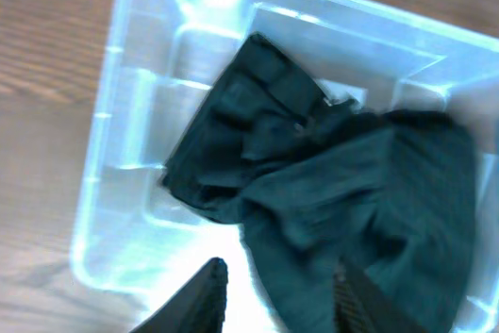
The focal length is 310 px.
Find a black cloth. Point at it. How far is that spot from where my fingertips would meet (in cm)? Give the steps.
Where the fingertips would meet: pixel (270, 272), depth: about 9.5 cm
Black cloth: pixel (342, 183), depth: about 28.5 cm
Forward = object depth - fingertip depth = 28.5 - 9.5 = 19.0 cm
Right of the fingertips: about 6.6 cm
Down from the fingertips: about -1.5 cm
Distance = sqrt(forward^2 + right^2 + down^2) = sqrt(19.0^2 + 6.6^2 + (-1.5)^2) = 20.2 cm
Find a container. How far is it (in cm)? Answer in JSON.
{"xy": [385, 55], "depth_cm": 32.7}
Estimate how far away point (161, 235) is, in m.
0.378
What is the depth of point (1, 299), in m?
0.363
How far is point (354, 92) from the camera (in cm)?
37.8
